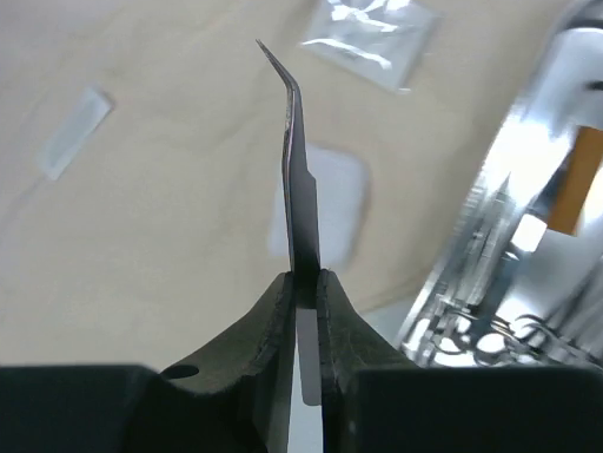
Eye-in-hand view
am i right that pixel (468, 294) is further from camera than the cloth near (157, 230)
No
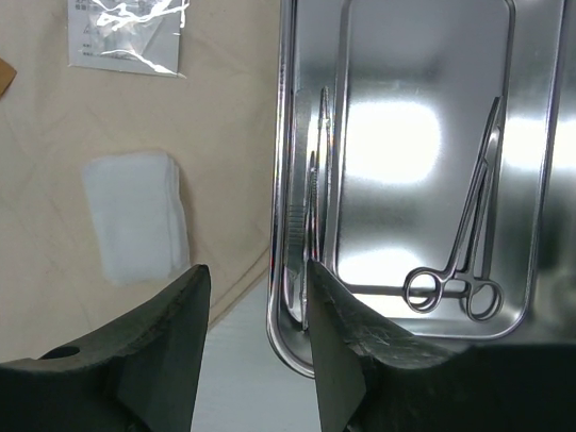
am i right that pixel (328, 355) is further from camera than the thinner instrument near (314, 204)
No
